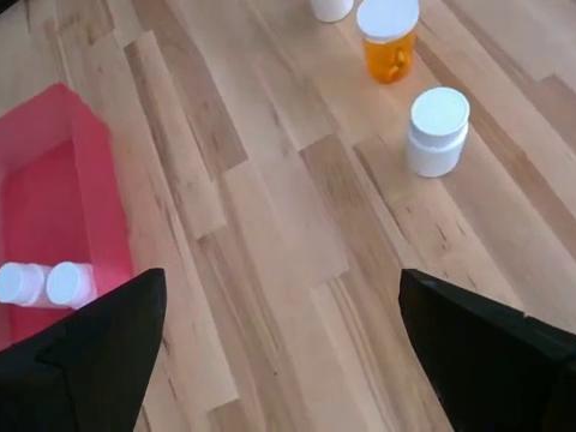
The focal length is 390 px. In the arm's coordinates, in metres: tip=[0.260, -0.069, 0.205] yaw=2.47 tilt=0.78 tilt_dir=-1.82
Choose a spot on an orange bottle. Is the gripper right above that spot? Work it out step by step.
Orange bottle: pixel (387, 17)
Spot straight below the gripper: (371, 328)
Gap right in the image ≈ 0.039 m
Gap up in the image ≈ 0.220 m
Image right, in the arm's axes = (cos(yaw), sin(yaw)) = (cos(2.47), sin(2.47)) = (-0.783, 0.622)
Image up, in the arm's axes = (-sin(yaw), cos(yaw)) = (-0.622, -0.783)
Move = gap right · image right + gap up · image up = 0.039 · (-0.783, 0.622) + 0.220 · (-0.622, -0.783) = (-0.167, -0.148) m
Goal = tip + move = (0.260, -0.069) + (-0.167, -0.148) = (0.093, -0.217) m
Length of the move = √((-0.167)² + (-0.148)²) = 0.223 m
Lined up (within 0.02 m)? 0.223 ≥ 0.02, so no
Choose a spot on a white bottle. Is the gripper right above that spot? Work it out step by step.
White bottle: pixel (72, 293)
Spot straight below the gripper: (371, 328)
Gap right in the image ≈ -0.225 m
Gap up in the image ≈ 0.026 m
Image right, in the arm's axes = (cos(yaw), sin(yaw)) = (cos(2.47), sin(2.47)) = (-0.783, 0.622)
Image up, in the arm's axes = (-sin(yaw), cos(yaw)) = (-0.622, -0.783)
Move = gap right · image right + gap up · image up = -0.225 · (-0.783, 0.622) + 0.026 · (-0.622, -0.783) = (0.160, -0.160) m
Goal = tip + move = (0.260, -0.069) + (0.160, -0.160) = (0.420, -0.229) m
Length of the move = √(0.160² + (-0.160)²) = 0.226 m
Lined up (within 0.02 m)? 0.226 ≥ 0.02, so no
